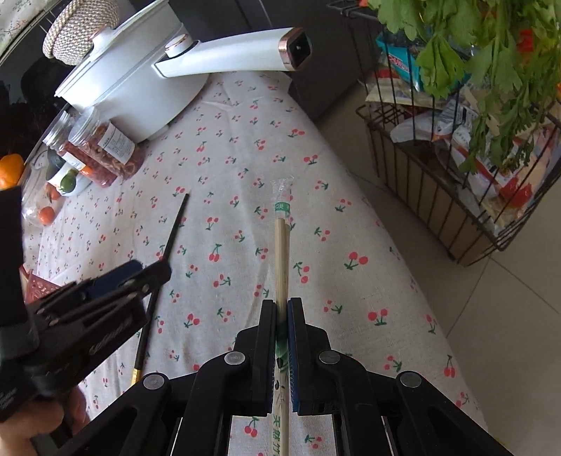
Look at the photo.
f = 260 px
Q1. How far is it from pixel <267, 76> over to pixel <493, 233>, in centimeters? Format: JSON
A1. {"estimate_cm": 38.0}

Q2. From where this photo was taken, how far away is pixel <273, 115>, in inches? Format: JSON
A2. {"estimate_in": 11.5}

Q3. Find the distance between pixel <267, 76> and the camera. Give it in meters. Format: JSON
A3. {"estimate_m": 0.339}

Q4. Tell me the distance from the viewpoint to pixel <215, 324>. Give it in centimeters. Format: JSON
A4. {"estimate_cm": 20.9}

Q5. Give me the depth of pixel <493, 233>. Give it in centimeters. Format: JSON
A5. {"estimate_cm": 24.6}

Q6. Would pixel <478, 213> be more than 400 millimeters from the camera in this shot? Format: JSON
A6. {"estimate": false}

